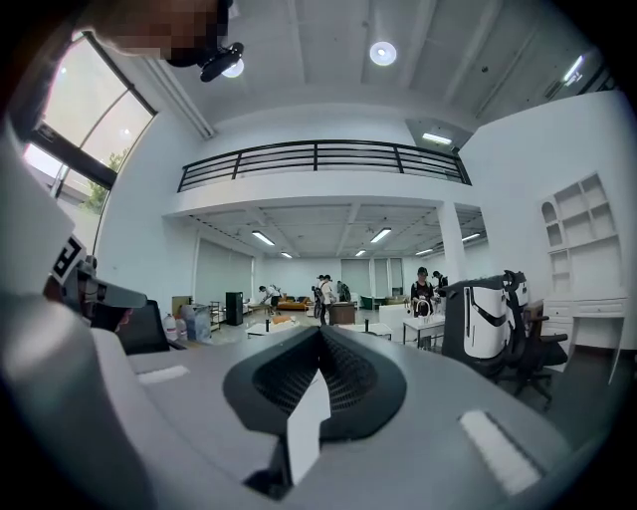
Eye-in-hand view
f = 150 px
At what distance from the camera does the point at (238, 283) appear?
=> about 5.127 metres
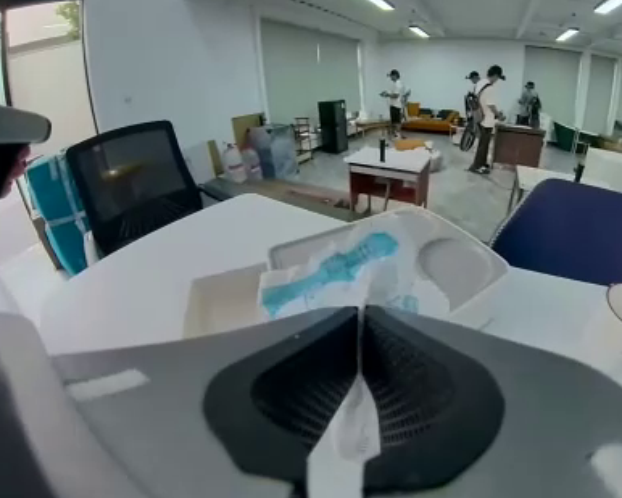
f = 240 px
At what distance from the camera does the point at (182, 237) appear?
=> about 0.551 metres
